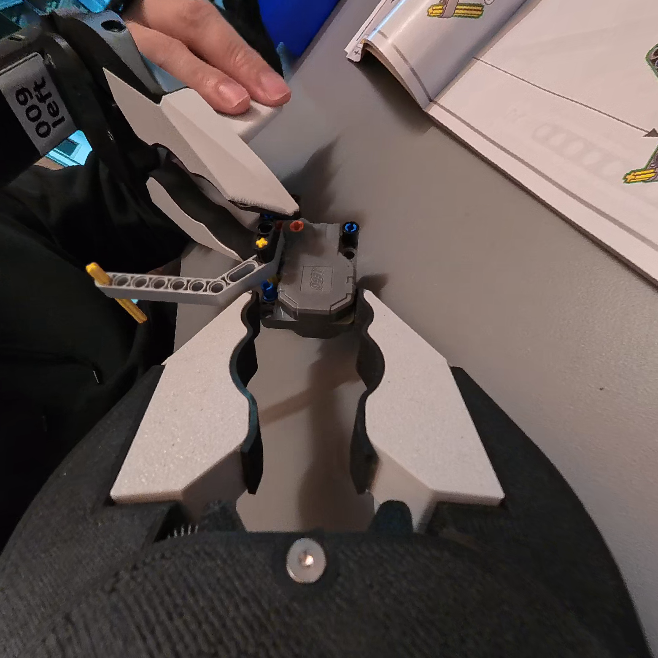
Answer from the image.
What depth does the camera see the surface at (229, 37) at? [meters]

approximately 0.154 meters

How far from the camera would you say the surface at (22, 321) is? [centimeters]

approximately 29.2 centimeters

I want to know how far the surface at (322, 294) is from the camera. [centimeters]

approximately 13.2 centimeters

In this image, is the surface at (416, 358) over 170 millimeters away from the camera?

nope

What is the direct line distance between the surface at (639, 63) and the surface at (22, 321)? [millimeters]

approximately 429 millimeters

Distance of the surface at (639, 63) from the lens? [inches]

approximately 4.7 inches

